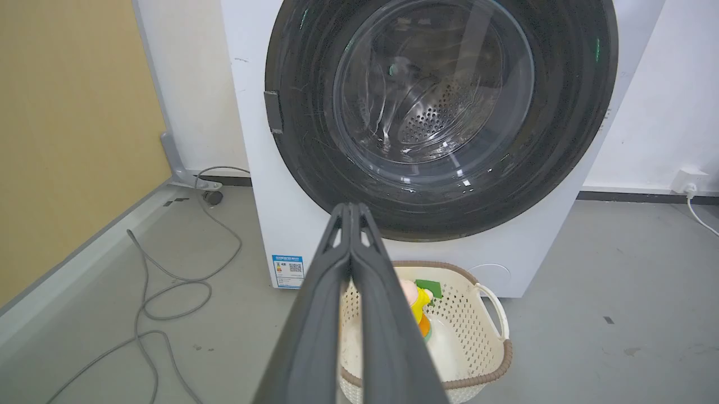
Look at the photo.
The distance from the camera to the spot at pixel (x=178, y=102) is 0.994 m.
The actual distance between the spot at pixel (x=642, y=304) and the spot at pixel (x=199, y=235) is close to 1.306 m.
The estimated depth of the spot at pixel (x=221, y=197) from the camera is 1.084 m.
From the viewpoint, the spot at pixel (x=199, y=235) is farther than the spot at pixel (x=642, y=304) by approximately 0.226 m.
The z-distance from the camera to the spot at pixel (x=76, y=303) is 0.674 m.
